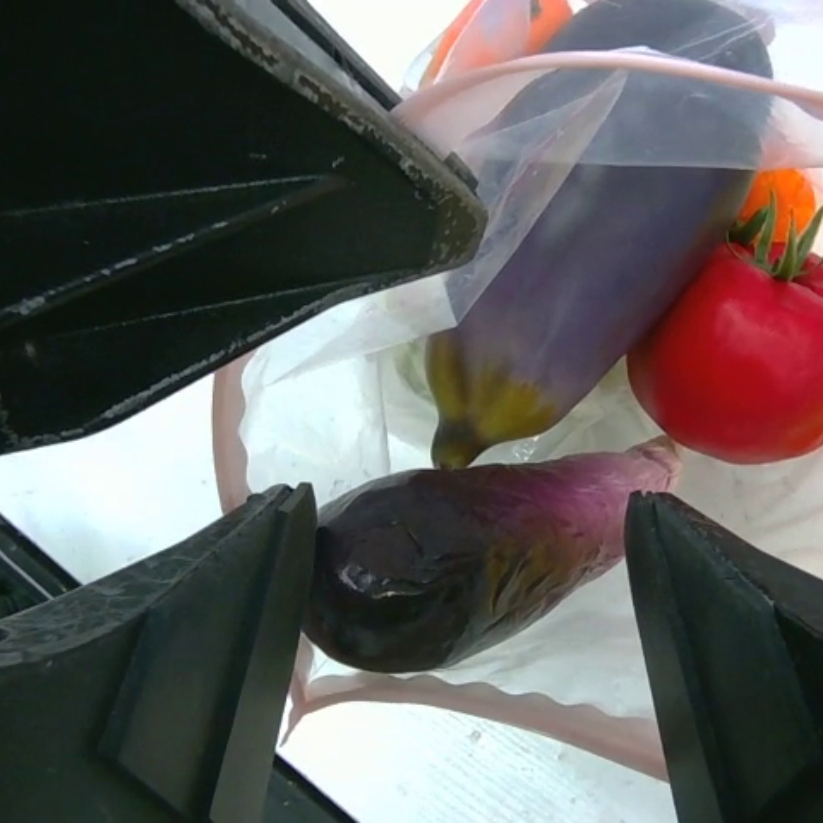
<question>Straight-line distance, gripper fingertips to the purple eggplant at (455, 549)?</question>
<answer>1.0 cm</answer>
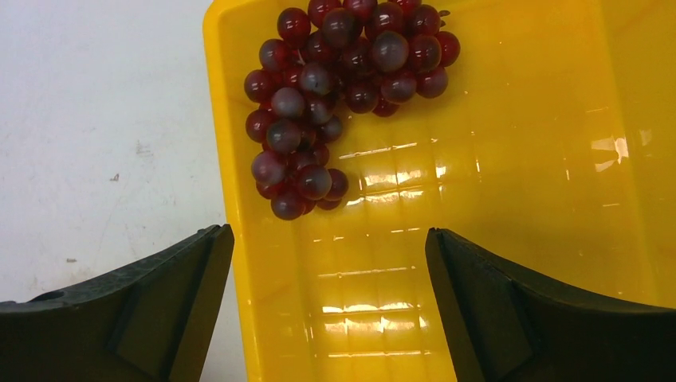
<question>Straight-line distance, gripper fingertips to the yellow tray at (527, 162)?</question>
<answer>14.3 cm</answer>
